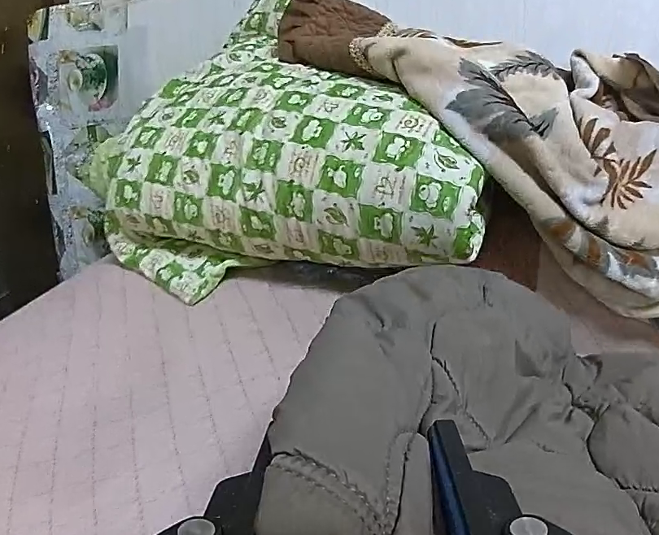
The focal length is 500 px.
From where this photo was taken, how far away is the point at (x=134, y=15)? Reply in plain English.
That's 93.3 cm.
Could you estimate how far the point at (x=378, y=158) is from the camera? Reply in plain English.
Its depth is about 48.2 cm.
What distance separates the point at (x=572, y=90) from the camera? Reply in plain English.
About 63.1 cm.
